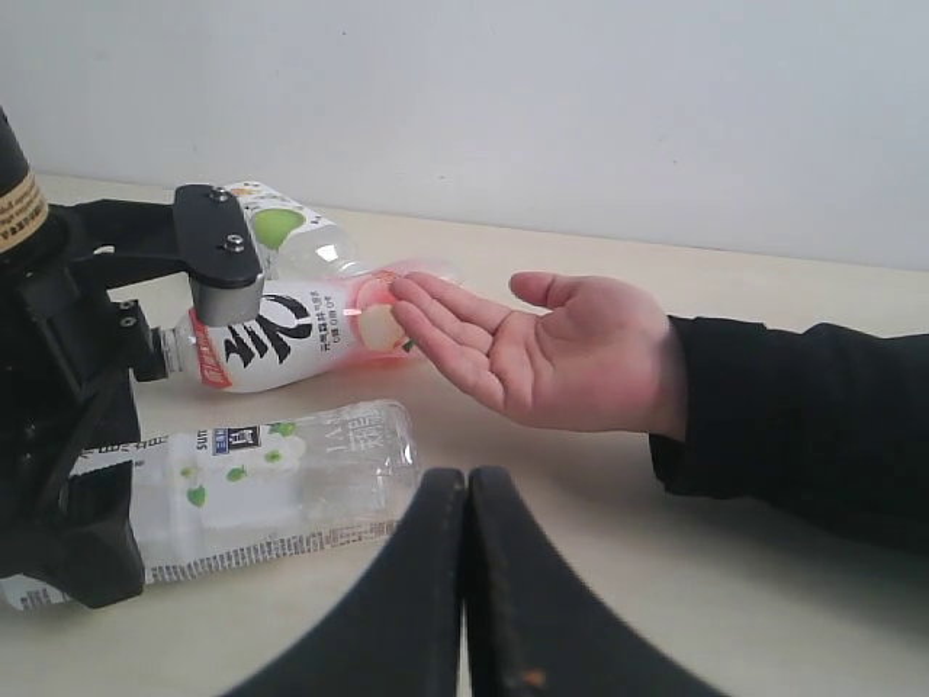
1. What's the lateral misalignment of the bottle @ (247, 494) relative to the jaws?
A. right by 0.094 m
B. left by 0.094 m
B. left by 0.094 m
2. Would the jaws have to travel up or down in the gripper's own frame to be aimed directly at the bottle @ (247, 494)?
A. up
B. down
B. down
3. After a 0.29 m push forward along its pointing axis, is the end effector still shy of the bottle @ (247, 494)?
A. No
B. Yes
A. No
